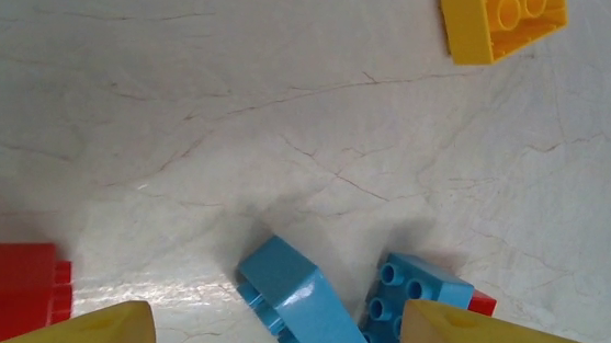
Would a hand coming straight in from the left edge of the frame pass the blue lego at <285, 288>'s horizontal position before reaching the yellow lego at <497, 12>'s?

Yes.

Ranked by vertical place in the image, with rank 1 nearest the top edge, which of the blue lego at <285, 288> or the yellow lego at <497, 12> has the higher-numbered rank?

The blue lego.

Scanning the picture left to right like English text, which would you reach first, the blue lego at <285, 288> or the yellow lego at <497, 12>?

The blue lego.

